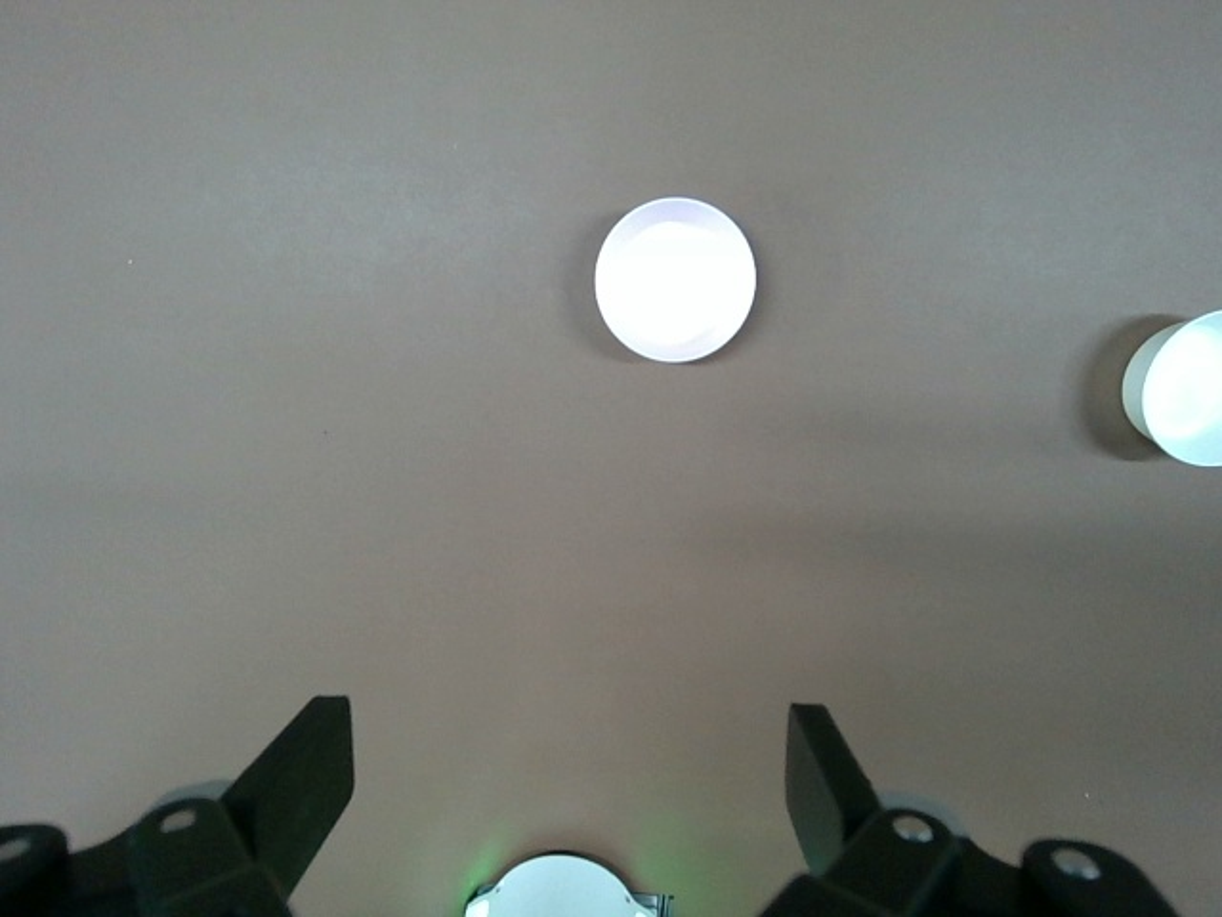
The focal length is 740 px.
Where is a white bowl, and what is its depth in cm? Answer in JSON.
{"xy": [1182, 386], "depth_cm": 57.7}
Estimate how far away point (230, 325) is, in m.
0.618
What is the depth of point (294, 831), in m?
0.126
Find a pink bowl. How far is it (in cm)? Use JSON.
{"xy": [676, 279], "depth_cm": 58.7}
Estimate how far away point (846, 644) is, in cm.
65.0
